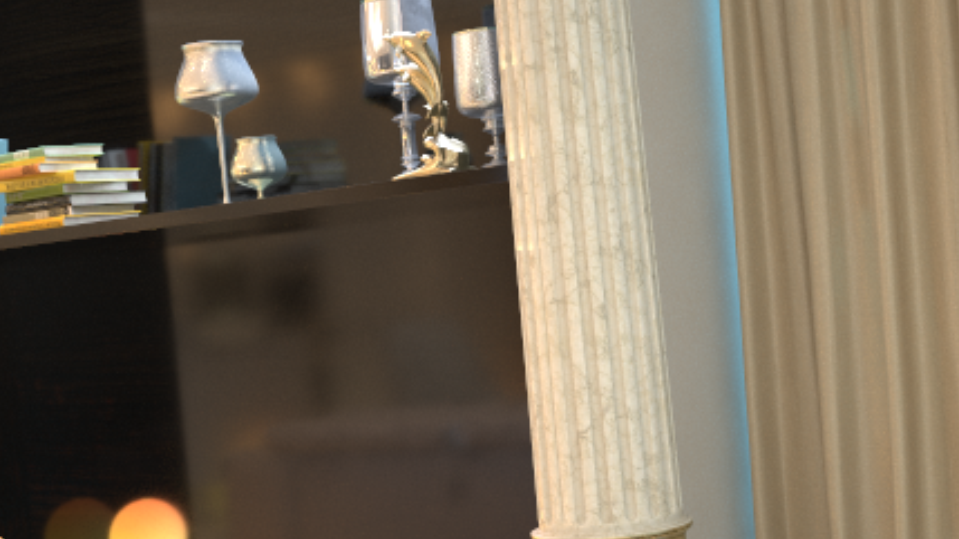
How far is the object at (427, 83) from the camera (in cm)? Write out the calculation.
Endpoints: (421, 31), (437, 174)
True size ≈ 28.0 cm
Size in the image = √((437 - 421)² + (174 - 31)²) = 144 px
Focal length ≈ 1980 px
Depth = focal length × true size / size in the image = 1980 × 28.0 / 144 = 385.0 cm
